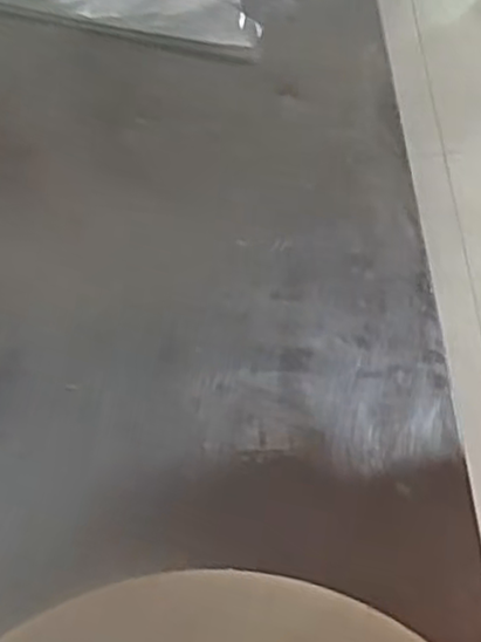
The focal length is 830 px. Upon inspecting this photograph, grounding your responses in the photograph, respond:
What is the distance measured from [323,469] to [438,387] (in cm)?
8.8

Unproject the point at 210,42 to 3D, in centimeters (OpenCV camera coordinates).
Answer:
(-2.3, -21.3, 62.4)

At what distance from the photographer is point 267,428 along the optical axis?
0.502 m

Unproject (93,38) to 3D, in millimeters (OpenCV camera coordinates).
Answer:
(-113, -217, 628)

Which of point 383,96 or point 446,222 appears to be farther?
point 446,222

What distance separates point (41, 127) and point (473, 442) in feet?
3.183

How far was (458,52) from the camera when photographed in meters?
1.564

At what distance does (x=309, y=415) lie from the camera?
508mm

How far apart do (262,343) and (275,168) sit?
0.437 feet

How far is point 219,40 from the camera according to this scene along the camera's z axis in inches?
24.48

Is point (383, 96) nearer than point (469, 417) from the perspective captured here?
Yes

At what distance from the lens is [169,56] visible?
0.622 m

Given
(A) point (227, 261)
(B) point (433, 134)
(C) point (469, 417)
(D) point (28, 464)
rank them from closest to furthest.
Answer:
1. (D) point (28, 464)
2. (A) point (227, 261)
3. (C) point (469, 417)
4. (B) point (433, 134)

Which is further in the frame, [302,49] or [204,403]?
[302,49]

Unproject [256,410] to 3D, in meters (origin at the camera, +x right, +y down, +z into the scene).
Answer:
(0.010, 0.053, 0.508)

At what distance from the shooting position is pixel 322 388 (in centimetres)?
51.6

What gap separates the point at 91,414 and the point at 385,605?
0.198 meters

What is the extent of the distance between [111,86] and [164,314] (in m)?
0.188

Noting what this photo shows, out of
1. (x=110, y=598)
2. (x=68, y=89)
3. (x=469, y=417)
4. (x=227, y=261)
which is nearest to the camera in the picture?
(x=110, y=598)

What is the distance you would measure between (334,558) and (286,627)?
1.71 inches

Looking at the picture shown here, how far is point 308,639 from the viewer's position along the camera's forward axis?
0.442 m

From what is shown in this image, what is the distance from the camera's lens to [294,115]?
1.965 ft

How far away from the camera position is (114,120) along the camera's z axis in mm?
597
